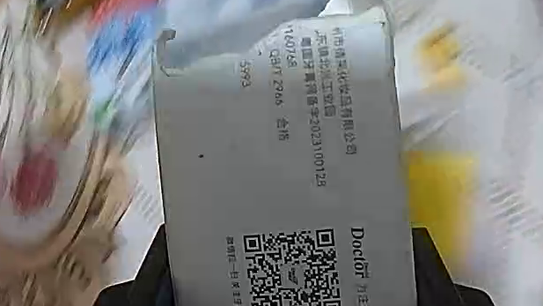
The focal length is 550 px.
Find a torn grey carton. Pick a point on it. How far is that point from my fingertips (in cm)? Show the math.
Where the fingertips would meet: pixel (297, 250), depth ≈ 12.9 cm
Torn grey carton: pixel (279, 140), depth ≈ 10.3 cm
Forward = object depth − fingertip depth = 10.3 − 12.9 = -2.6 cm
Right of the fingertips ≈ -0.4 cm
Down from the fingertips ≈ -2.9 cm
Straight-line distance = √(forward² + right² + down²) = √((-2.6)² + (-0.4)² + (-2.9)²) = 3.9 cm
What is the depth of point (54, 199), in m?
0.310
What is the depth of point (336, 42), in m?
0.103
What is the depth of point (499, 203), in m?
0.225
